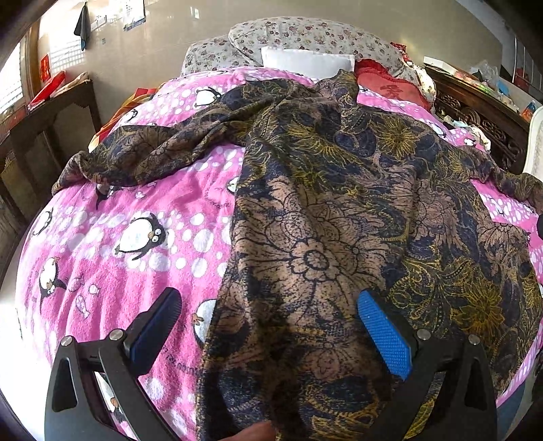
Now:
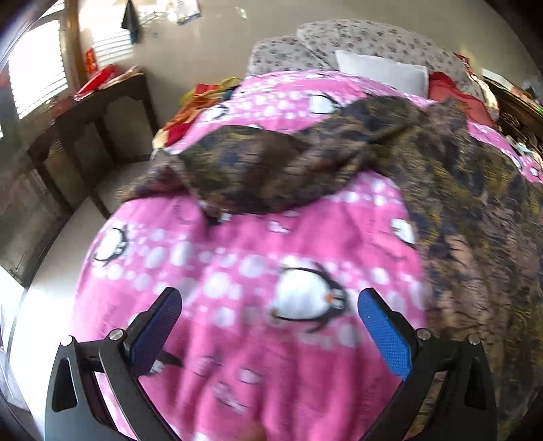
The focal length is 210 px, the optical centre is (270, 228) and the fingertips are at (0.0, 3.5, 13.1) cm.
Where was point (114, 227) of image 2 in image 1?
[46, 211]
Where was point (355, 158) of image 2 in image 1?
[207, 135]
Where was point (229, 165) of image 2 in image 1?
[114, 155]
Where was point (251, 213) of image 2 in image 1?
[126, 187]
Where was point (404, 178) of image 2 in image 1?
[249, 142]
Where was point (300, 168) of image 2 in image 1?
[160, 149]
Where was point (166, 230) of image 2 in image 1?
[74, 206]
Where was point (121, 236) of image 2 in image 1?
[49, 215]
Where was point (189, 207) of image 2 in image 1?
[90, 189]
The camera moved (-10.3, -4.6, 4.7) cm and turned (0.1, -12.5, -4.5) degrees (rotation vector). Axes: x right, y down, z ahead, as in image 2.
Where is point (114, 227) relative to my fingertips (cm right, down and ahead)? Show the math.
Match in image 1: (46, 211)
Lens distortion: too large to triangulate
Depth by eye: about 17.8 cm
Right of the camera: about -16.6 cm
Down from the camera: about -0.1 cm
Offset = (right, down, depth) - fingertips = (-16.6, -0.1, 17.8) - (0.0, 3.5, 13.1) = (-16.6, -3.6, 4.7) cm
Between the fingers? no
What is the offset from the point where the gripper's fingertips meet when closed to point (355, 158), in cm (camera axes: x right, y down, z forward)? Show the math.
Match in image 1: (207, 135)
Lens distortion: too large to triangulate
Depth by eye: about 19.3 cm
Right of the camera: about 8.7 cm
Down from the camera: about -7.1 cm
Offset = (right, down, depth) - fingertips = (8.7, -7.1, 19.3) - (0.0, 3.5, 13.1) = (8.7, -10.6, 6.2) cm
Between the fingers? no
